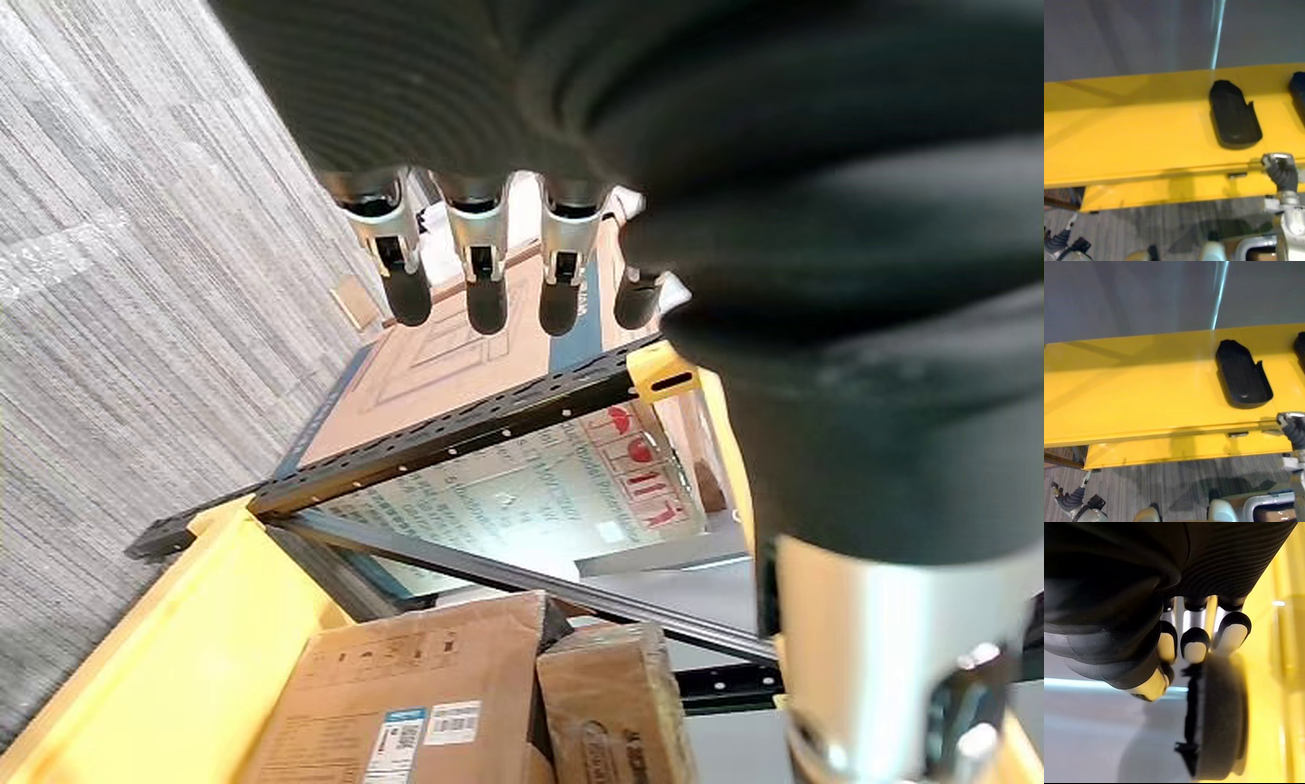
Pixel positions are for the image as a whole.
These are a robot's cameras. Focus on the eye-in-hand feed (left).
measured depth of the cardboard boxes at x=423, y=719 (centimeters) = 36.7
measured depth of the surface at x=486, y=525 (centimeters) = 70.9
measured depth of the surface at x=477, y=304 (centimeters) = 18.5
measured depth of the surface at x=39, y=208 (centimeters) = 60.3
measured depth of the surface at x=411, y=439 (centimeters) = 45.8
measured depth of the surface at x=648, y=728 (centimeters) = 30.9
